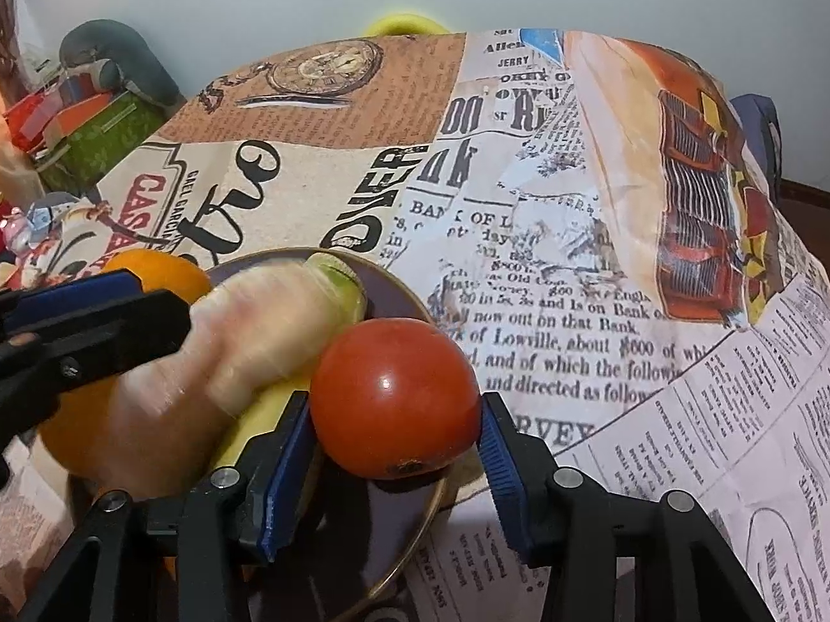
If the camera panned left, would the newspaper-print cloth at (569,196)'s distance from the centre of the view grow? yes
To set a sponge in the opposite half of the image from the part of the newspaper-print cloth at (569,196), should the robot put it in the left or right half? left
